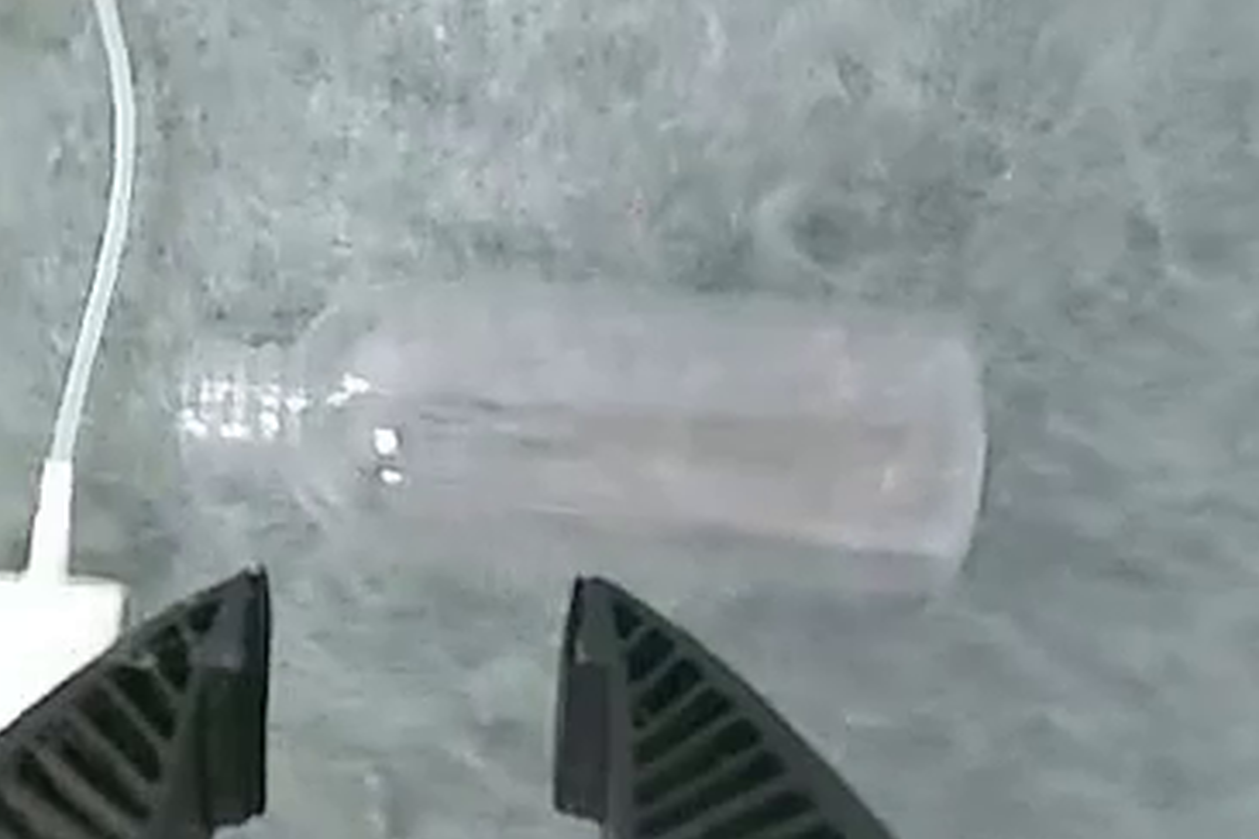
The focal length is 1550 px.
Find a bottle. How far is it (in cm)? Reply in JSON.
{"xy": [786, 438], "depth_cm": 25.7}
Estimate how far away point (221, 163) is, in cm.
25.9
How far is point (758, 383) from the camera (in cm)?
25.9
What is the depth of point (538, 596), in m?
0.251
